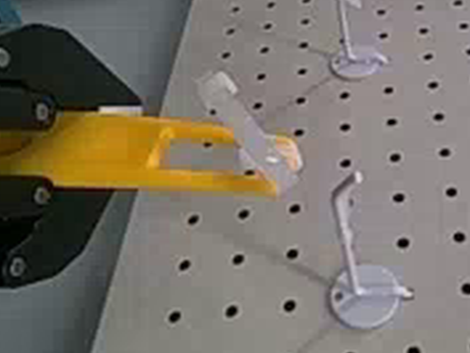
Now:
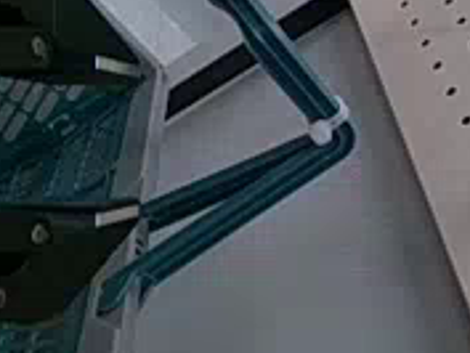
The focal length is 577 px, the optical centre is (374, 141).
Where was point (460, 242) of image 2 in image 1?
[145, 207]
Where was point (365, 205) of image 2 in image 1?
hidden
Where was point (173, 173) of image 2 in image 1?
out of view
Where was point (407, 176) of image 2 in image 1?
hidden
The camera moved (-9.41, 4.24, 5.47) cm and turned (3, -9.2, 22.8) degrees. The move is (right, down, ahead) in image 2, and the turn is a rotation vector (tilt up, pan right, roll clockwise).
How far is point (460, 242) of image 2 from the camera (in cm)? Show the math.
Match in image 1: (145, 207)
Lens distortion: small
Corrected for the turn = (145, 207) rotated by (-3, 9.2, -22.8) degrees = (290, 297)
Shift in x = 290 - 460 = -170 px
Pixels from centre = 290 - 374 = -84 px
Depth = (focal length × move right - pixels from centre × move ahead) / shift = (577 × (-9.41) - (-84) × 5.47) / (-170) = (-5429.57 - (-459.48)) / (-170) = -4970.09 / (-170) = 29.2 cm
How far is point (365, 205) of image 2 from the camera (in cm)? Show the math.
Match in image 1: hidden, so can't triangulate
Depth by eye ≈ 37.7 cm
